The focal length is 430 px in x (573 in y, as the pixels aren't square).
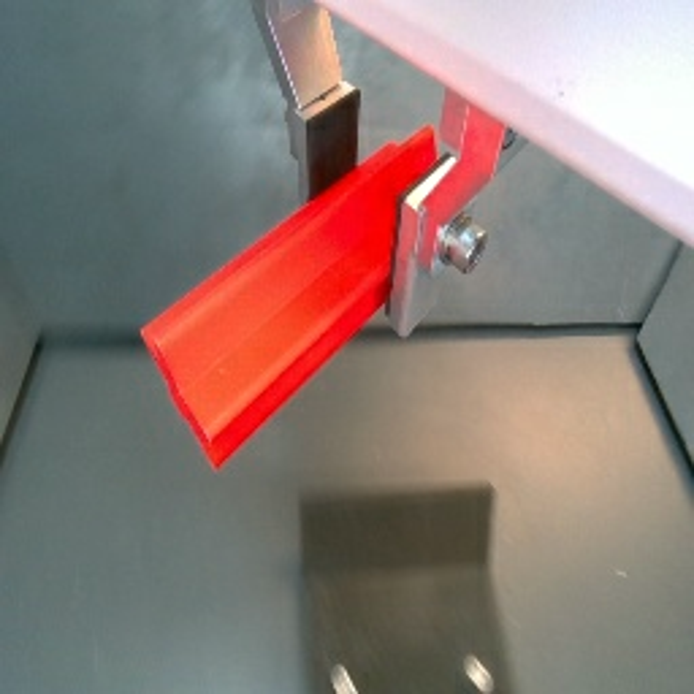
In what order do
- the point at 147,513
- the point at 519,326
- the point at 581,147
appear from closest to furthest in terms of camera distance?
the point at 581,147 → the point at 147,513 → the point at 519,326

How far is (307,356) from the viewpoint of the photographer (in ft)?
0.404

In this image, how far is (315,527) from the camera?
253 millimetres

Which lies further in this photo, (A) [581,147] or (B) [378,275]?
(B) [378,275]

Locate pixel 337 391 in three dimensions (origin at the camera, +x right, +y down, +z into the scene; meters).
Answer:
(-0.001, 0.024, 0.330)

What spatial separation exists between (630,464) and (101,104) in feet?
1.457

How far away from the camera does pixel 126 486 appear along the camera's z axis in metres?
0.285

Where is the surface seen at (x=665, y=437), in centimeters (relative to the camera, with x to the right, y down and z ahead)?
(25.6, 5.2, 32.9)

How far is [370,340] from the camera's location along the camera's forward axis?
35.6 cm

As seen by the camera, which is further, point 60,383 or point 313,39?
point 60,383

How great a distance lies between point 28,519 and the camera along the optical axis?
0.886 feet

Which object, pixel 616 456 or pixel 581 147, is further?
pixel 616 456

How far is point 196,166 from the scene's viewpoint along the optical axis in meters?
0.324

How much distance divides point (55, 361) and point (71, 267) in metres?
0.056

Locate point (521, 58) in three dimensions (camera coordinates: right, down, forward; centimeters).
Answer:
(2.9, -3.5, 6.7)

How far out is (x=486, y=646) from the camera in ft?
0.810

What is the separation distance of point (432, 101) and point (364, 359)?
0.164 m

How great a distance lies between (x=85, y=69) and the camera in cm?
30.9

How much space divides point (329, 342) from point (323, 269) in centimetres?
1.7

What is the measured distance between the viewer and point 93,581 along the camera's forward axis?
256mm

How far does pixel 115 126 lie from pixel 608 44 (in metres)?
0.340

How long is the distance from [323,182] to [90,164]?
0.252m

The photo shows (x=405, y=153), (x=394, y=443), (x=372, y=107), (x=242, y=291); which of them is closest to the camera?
(x=242, y=291)
